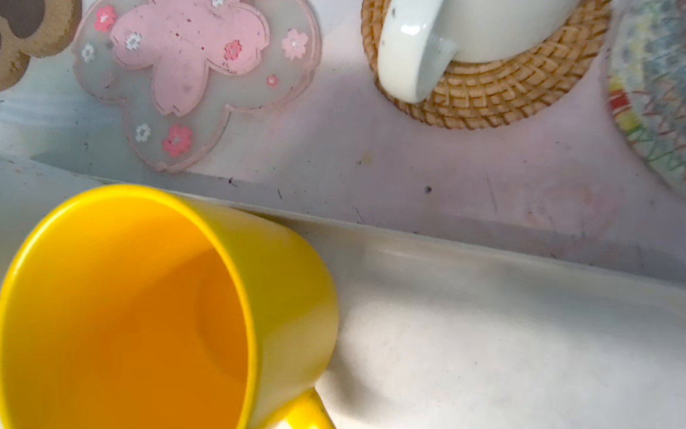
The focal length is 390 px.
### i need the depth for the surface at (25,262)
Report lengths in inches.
4.1 in.

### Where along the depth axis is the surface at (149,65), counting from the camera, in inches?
9.0 in.

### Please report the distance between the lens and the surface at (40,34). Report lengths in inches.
9.6 in.

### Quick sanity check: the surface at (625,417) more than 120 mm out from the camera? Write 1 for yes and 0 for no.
1

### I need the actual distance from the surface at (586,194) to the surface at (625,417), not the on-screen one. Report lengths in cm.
8.5 cm.

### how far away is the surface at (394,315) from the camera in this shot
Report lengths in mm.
182 mm.

